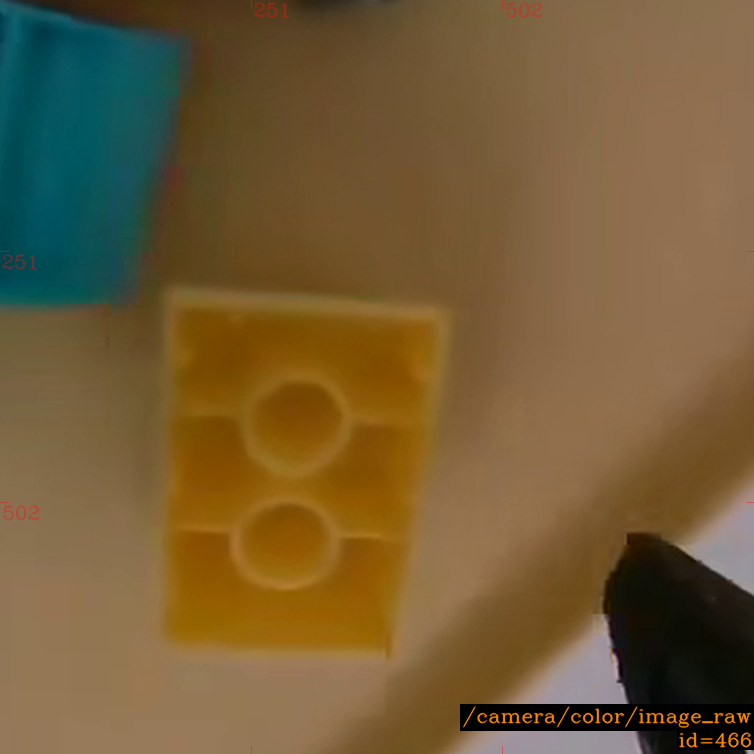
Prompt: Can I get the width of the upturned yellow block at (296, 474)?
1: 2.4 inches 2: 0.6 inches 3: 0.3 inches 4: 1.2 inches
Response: 4

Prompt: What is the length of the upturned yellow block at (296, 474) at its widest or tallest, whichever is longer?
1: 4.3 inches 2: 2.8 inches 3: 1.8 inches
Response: 3

